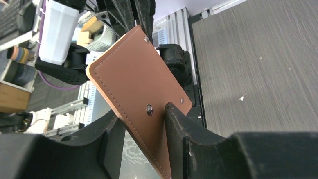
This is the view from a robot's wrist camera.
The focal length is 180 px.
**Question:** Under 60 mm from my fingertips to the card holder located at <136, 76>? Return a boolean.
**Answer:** true

